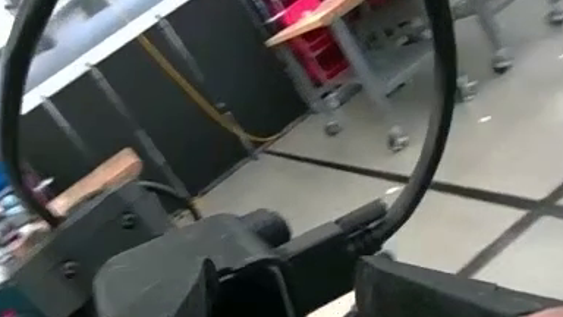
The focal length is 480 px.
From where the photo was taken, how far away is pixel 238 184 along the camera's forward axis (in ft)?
15.697

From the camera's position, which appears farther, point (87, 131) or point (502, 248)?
point (87, 131)

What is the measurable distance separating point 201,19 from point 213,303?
4.974 metres

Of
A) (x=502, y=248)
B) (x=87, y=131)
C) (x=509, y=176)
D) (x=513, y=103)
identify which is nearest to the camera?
(x=502, y=248)

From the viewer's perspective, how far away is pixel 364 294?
0.104 meters

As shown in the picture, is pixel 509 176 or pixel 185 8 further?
pixel 185 8

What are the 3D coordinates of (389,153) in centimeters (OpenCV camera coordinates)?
(72.0, -2.8, 332.5)

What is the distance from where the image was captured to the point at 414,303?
82 millimetres

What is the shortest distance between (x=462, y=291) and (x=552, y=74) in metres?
3.301

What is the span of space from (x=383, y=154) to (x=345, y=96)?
5.265 ft

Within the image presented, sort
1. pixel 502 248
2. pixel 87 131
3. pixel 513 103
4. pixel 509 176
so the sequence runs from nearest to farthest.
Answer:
1. pixel 502 248
2. pixel 509 176
3. pixel 513 103
4. pixel 87 131

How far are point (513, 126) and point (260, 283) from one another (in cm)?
287.7

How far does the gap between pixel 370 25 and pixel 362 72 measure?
96.0 centimetres

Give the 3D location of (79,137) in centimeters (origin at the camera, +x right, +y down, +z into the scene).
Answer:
(-201.9, -21.3, 459.2)

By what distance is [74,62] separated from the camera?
4.568m

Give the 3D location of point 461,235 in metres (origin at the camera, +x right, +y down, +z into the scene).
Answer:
(0.775, 0.340, 2.129)

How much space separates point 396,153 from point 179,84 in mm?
2501

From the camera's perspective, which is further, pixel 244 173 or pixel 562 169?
pixel 244 173

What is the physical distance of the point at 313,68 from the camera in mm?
4589

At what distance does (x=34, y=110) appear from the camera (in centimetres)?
444.1

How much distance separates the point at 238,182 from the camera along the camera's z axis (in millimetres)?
4786

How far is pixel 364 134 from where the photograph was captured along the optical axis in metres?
3.896

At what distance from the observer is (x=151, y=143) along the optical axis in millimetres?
4830
